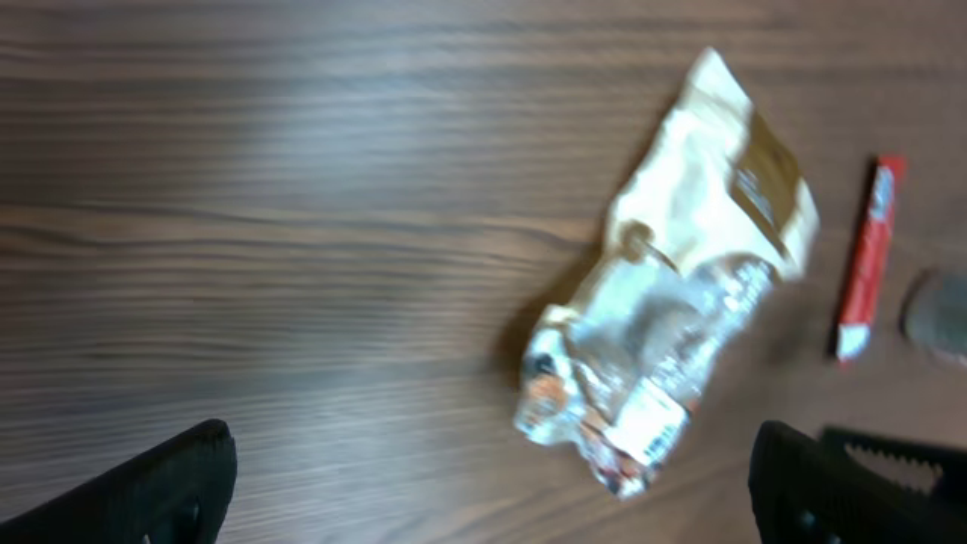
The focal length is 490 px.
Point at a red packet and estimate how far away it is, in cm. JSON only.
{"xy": [857, 315], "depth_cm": 36.7}
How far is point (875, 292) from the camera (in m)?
0.37
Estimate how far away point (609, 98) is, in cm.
24.2
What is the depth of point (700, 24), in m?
0.25
